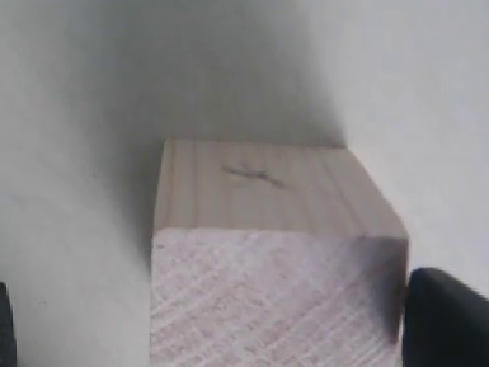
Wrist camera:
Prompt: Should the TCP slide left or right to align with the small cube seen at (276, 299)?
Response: Right.

